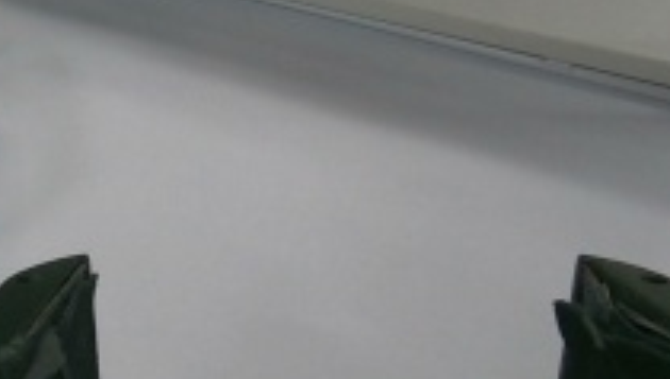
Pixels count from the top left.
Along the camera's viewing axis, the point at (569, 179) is 23 cm out.
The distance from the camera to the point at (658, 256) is 21 cm.
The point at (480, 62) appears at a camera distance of 28 cm.
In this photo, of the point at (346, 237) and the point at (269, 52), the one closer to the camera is the point at (346, 237).
